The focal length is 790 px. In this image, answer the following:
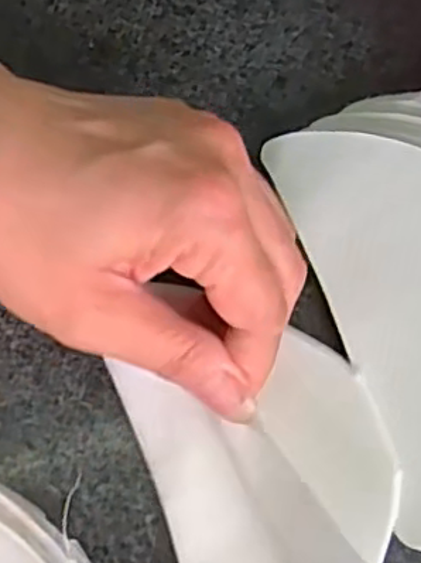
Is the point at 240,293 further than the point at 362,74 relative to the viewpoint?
No

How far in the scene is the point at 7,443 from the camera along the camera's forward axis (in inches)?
10.85

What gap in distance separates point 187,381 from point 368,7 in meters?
0.188

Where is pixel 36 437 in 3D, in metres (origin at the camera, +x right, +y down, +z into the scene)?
(-0.058, 0.052, 0.276)

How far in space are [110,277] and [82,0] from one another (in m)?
0.164

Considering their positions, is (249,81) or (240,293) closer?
(240,293)

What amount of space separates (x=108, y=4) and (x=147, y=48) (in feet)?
0.094

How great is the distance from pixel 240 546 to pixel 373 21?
0.217m

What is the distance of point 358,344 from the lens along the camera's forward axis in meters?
0.275

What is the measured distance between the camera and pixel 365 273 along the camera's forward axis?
0.915 feet

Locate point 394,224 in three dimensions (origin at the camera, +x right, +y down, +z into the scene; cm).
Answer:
(6.5, -2.0, 27.7)

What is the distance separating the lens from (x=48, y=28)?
335 mm

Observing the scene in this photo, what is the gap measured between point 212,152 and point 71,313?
0.061 meters

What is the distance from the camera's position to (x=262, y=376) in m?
0.252

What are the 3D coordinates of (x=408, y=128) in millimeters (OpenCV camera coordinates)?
(75, -58, 291)

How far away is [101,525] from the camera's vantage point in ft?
0.875

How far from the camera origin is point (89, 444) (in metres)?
0.275

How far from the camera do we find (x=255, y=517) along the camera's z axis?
0.263m

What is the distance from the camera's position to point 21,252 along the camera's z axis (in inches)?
8.78

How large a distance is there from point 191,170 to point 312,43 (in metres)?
0.140
